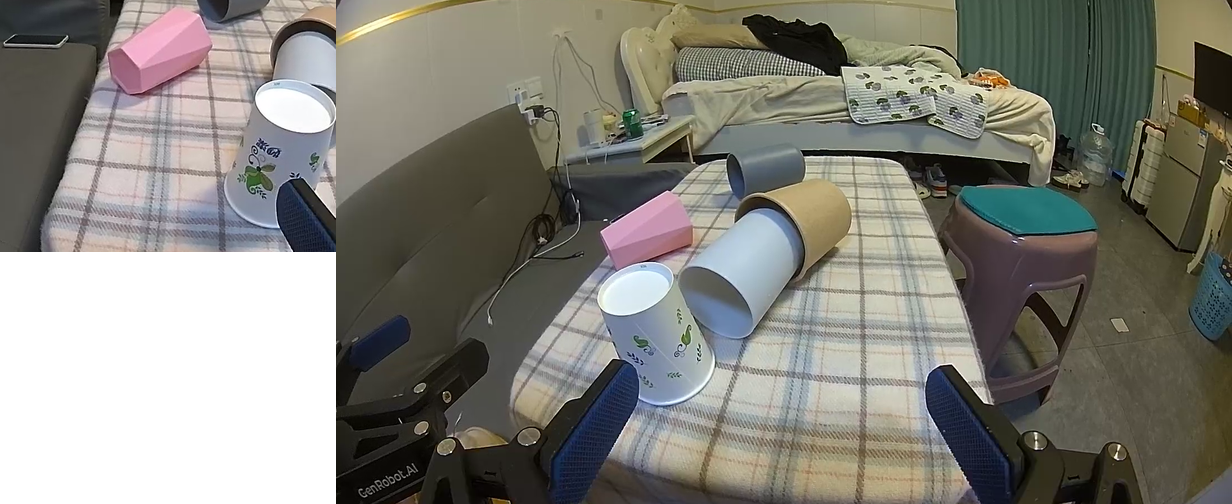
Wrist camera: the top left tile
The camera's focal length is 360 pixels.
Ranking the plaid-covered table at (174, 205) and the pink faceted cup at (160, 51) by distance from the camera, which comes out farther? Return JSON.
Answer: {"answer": "pink faceted cup"}
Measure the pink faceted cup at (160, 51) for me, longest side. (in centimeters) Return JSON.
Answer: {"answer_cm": 11.0}
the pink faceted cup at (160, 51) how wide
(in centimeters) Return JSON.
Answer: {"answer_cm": 5.9}
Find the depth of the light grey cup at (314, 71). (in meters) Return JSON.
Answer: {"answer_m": 0.253}
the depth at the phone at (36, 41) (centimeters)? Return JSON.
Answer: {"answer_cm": 91.0}
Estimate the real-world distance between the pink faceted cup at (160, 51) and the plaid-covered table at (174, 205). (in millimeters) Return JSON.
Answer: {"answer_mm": 151}
